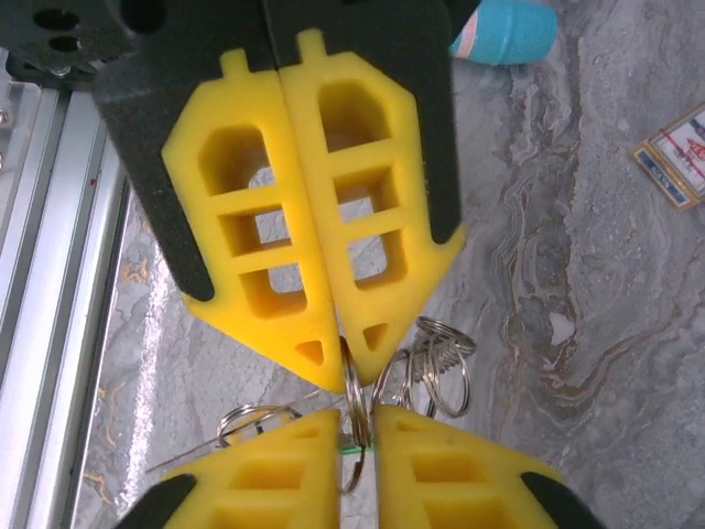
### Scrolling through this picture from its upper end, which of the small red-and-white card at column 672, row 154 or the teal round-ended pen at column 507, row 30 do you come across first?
The teal round-ended pen.

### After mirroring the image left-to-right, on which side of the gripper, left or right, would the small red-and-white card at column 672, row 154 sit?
Left.

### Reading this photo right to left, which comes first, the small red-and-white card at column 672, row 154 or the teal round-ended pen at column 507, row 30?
The small red-and-white card.

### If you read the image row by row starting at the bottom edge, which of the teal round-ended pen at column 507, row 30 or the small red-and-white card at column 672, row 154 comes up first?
The small red-and-white card.

